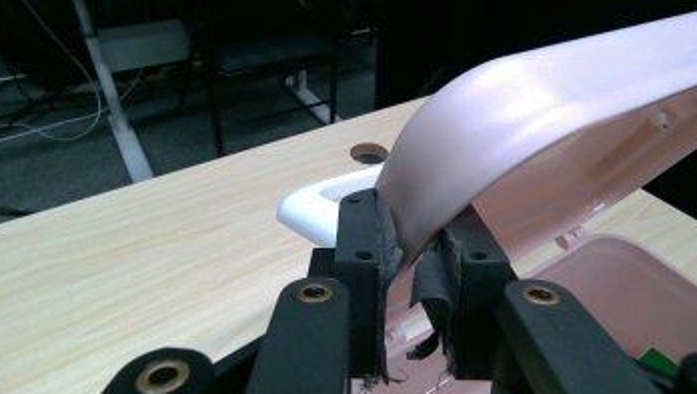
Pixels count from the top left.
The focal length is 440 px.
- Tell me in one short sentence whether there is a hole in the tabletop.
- Yes, there is a round hole near the table's far edge.
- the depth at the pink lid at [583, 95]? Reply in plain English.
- 8.2 cm.
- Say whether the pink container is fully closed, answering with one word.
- No
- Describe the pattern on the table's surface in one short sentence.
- The table has a light wood-grain pattern.
